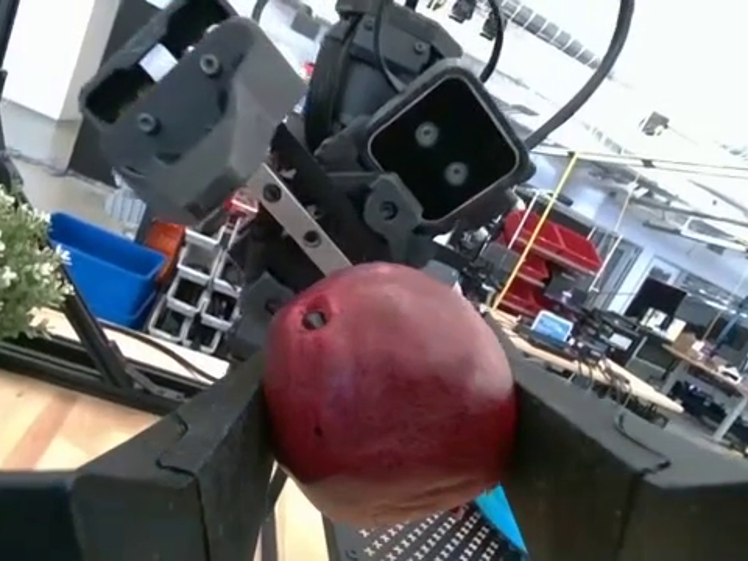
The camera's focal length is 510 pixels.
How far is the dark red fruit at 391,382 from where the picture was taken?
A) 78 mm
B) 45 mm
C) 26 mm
A
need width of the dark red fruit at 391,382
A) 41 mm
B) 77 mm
A
